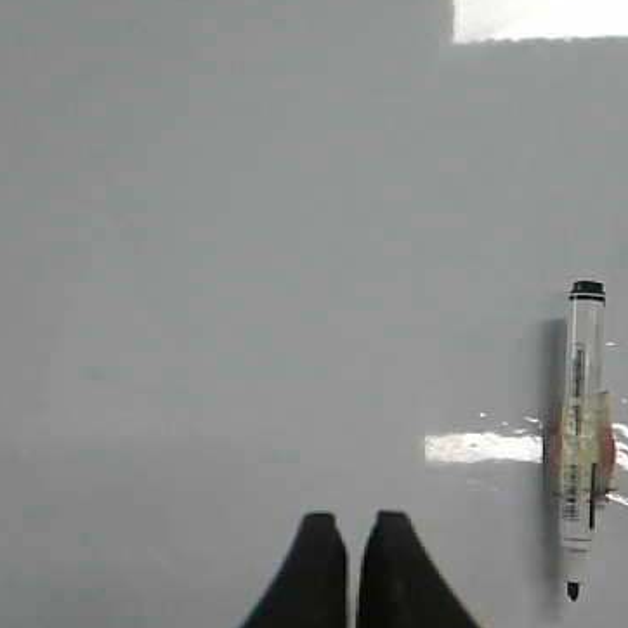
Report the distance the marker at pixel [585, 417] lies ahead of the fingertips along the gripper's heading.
Projected onto the approach axis, the distance from the fingertips to the marker at pixel [585, 417] comes to 232 mm.
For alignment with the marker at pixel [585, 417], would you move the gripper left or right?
With respect to the fingers, the marker at pixel [585, 417] is located on the right.
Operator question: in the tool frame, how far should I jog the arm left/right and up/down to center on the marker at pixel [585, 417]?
Aligning the claw with the marker at pixel [585, 417] in the end effector's frame takes 102 mm right and 91 mm down.
